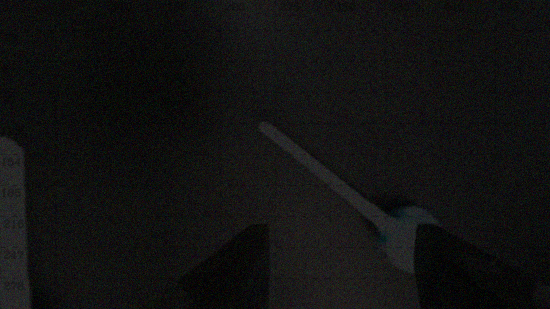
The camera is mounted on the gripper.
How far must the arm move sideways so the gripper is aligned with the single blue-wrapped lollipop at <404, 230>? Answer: 2.7cm right
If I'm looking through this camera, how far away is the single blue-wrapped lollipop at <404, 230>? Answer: 16.3cm
